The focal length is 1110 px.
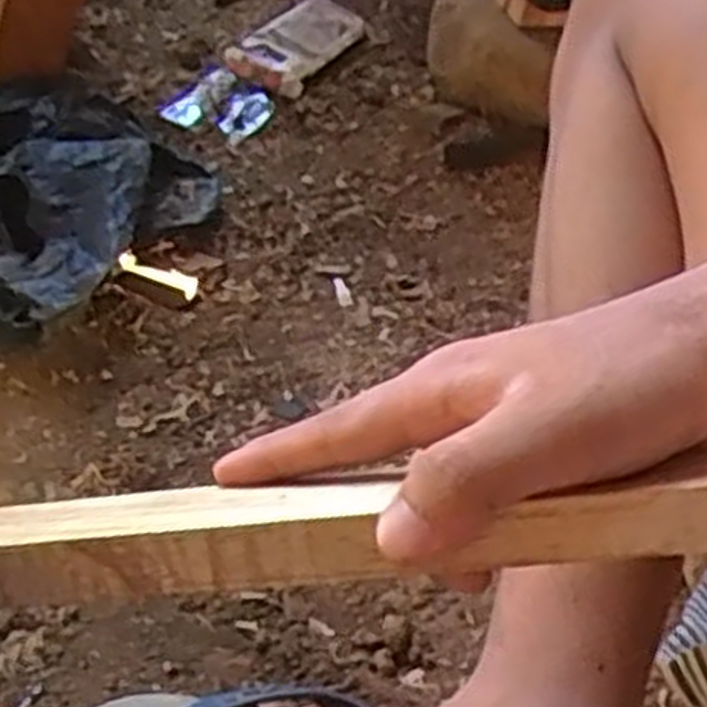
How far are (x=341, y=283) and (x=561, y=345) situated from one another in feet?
1.589

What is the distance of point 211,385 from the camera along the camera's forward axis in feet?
2.359

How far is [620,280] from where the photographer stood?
43.8 cm

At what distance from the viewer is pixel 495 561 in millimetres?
285

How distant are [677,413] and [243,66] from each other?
0.707 meters

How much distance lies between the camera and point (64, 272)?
0.725 meters

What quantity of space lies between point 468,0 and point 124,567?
0.707 m

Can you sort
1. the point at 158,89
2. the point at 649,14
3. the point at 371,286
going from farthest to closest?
1. the point at 158,89
2. the point at 371,286
3. the point at 649,14

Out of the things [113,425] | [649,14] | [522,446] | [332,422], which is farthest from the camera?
[113,425]

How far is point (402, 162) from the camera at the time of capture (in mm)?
868

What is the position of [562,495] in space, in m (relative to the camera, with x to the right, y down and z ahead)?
(0.053, 0.036, 0.282)

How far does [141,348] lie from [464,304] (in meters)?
0.221

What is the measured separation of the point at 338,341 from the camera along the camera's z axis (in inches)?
28.89

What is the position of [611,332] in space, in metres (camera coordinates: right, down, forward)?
(0.068, -0.005, 0.299)

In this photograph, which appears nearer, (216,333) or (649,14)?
(649,14)

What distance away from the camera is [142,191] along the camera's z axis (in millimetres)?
775

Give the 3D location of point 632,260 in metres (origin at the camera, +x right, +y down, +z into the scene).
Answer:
(0.107, -0.035, 0.435)

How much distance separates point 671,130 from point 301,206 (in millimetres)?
431

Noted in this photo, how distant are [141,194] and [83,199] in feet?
0.130

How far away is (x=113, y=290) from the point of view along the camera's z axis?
0.761 meters

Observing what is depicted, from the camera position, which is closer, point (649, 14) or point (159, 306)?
point (649, 14)

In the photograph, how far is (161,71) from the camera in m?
0.945

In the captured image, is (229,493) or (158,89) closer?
(229,493)
